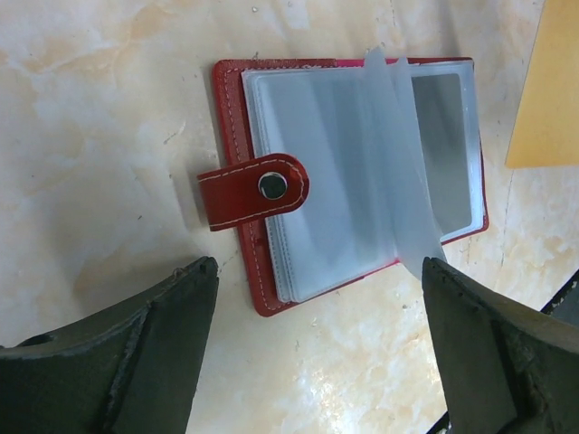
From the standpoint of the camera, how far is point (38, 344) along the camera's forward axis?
72 millimetres

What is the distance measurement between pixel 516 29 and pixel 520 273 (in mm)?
171

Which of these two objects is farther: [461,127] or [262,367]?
[461,127]

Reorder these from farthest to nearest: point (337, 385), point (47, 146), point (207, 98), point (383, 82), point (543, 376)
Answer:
point (337, 385) > point (383, 82) > point (207, 98) > point (47, 146) > point (543, 376)

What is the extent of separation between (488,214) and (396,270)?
0.247ft

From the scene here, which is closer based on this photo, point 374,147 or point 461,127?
point 374,147

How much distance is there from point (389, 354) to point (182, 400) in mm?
131

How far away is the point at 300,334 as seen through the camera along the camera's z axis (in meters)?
0.181

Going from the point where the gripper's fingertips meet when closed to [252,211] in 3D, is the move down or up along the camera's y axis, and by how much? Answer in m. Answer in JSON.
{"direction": "up", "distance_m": 0.021}

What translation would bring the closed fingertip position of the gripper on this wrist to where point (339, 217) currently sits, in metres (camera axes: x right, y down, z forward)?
(0.012, -0.019, 0.027)

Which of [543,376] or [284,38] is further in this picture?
[284,38]

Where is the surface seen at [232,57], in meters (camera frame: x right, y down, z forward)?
(-0.022, -0.063, 0.155)

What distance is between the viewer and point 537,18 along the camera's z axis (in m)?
0.262

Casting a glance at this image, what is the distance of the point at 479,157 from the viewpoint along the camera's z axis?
0.717ft

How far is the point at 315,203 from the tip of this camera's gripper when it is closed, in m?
0.032

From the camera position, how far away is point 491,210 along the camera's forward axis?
25.1 centimetres

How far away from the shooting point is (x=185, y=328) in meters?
0.116

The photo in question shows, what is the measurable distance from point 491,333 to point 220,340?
109 mm

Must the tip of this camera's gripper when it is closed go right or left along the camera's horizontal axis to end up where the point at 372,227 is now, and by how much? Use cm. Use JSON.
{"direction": "right", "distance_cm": 2.9}

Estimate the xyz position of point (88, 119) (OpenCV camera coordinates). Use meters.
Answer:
(-0.066, -0.032, 0.133)

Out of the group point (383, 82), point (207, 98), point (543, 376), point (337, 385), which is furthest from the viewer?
point (337, 385)

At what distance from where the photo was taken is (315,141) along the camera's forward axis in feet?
0.546

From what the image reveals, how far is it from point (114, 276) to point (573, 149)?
19.6cm

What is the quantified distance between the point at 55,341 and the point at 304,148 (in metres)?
0.114

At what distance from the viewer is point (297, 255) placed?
0.165 m

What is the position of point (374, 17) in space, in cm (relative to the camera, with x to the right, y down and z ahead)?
(4.2, -9.8, 18.9)

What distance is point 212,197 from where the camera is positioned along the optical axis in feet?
0.467
